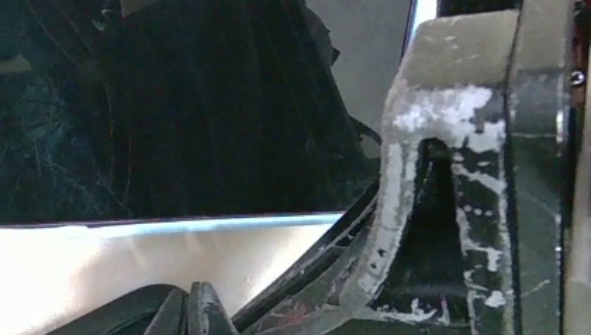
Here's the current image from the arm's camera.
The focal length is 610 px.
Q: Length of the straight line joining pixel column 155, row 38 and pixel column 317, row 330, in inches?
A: 3 in
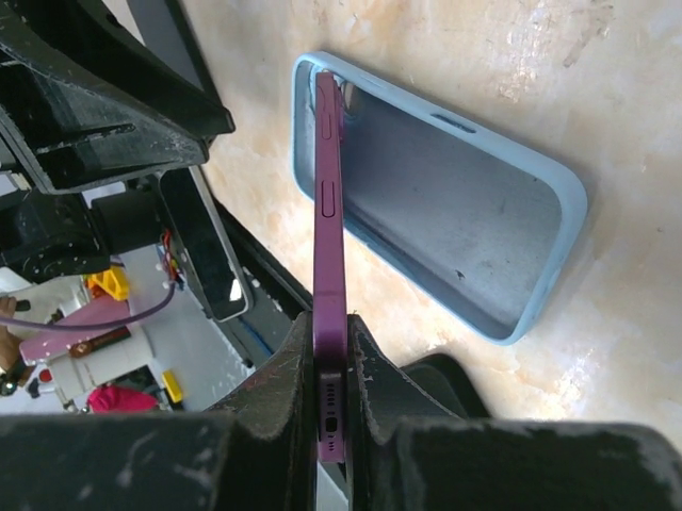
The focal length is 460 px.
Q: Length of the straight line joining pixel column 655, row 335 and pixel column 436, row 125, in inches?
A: 4 in
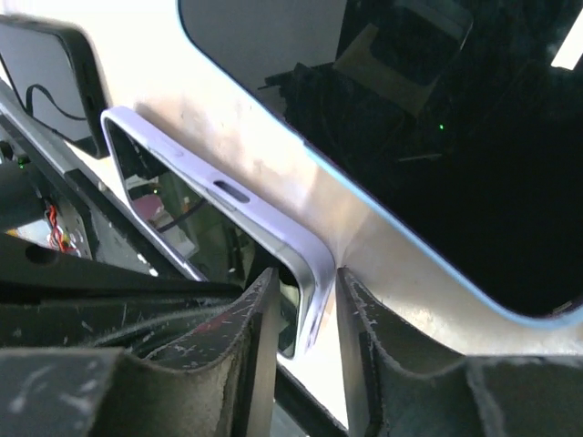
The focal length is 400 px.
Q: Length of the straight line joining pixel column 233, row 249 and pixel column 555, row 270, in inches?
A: 5 in
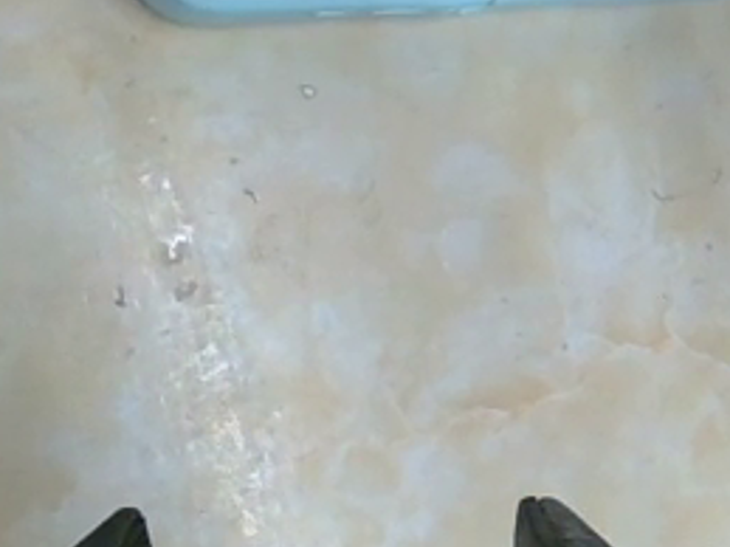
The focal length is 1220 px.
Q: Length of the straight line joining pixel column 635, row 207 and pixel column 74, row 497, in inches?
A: 5 in
